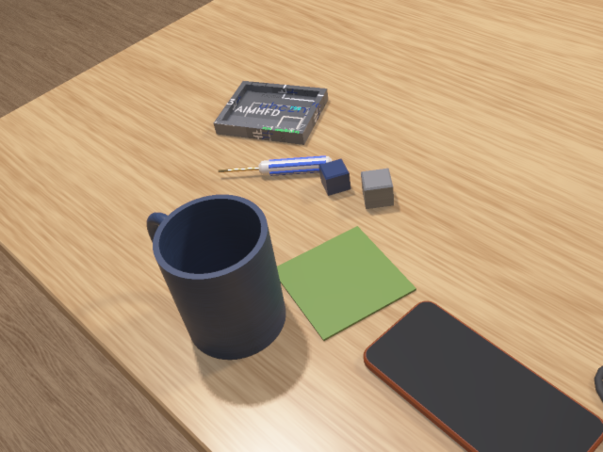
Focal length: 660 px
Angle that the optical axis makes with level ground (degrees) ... 45°
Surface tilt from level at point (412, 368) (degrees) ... 0°
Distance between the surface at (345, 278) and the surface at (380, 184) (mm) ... 92 millimeters
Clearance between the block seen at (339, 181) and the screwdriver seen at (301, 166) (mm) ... 7 millimeters
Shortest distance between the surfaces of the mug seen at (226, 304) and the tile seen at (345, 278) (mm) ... 6 millimeters
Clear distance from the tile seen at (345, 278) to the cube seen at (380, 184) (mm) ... 22 millimeters
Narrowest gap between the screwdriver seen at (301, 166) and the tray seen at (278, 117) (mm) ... 33 millimeters
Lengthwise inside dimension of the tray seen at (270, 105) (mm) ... 85 millimeters
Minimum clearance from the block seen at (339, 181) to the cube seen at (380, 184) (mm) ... 10 millimeters
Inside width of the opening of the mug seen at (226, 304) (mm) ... 70 millimeters
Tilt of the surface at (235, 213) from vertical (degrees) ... 0°
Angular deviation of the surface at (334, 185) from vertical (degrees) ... 0°
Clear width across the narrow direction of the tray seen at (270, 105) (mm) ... 66 millimeters
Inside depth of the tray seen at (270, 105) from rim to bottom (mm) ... 8 millimeters
